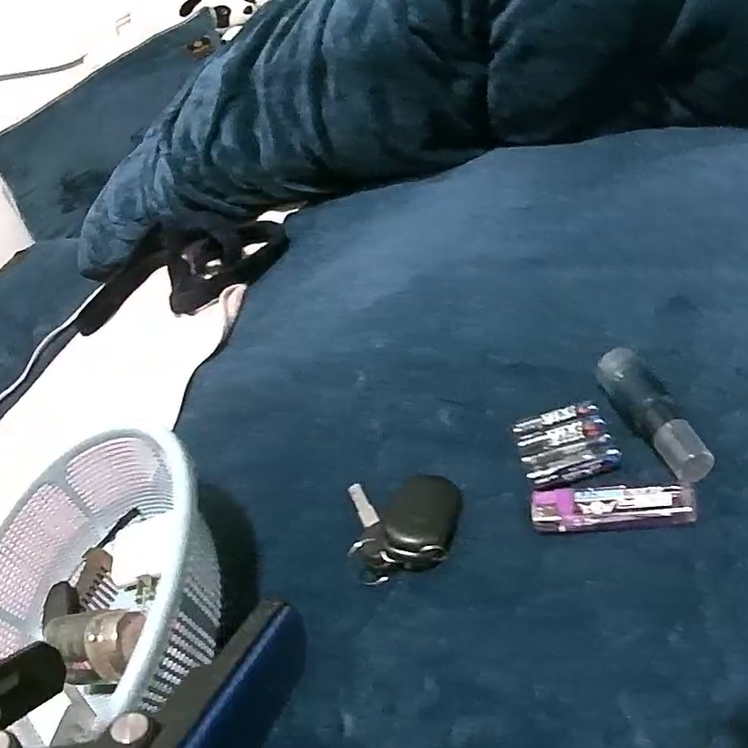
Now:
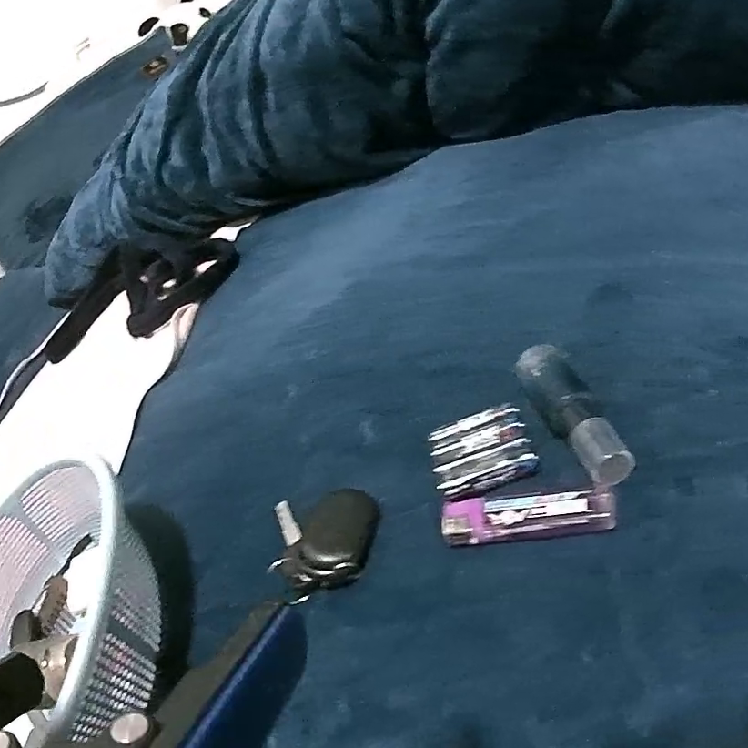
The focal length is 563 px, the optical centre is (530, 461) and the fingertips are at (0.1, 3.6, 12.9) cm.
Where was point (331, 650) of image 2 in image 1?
[416, 630]
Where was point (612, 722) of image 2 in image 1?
[701, 698]
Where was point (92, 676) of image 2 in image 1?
[162, 649]
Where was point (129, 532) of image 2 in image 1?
[196, 506]
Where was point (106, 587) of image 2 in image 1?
[182, 557]
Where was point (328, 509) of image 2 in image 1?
[412, 492]
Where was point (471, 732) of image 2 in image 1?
[566, 709]
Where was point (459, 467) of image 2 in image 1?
[546, 458]
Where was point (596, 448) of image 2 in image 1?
[679, 447]
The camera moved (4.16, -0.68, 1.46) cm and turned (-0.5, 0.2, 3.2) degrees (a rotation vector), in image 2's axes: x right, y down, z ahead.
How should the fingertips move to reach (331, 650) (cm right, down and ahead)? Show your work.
Match in image 1: (416, 630)
Lens distortion: too large to triangulate
Depth by eye: about 23.9 cm
Right of the camera: about -9.2 cm
Down from the camera: about 8.8 cm
Offset = (right, down, depth) - fingertips = (-9.2, 8.8, 23.9) - (0.1, 3.6, 12.9) = (-9.3, 5.2, 11.0) cm
Would closing now pinch that exact spot? no
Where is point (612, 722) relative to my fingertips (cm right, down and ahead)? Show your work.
Match in image 1: (701, 698)
Lens distortion: too large to triangulate
Depth by eye: about 19.1 cm
Right of the camera: about 3.1 cm
Down from the camera: about 9.7 cm
Offset = (right, down, depth) - fingertips = (3.1, 9.7, 19.1) - (0.1, 3.6, 12.9) = (3.0, 6.1, 6.2) cm
Would closing now pinch that exact spot? no
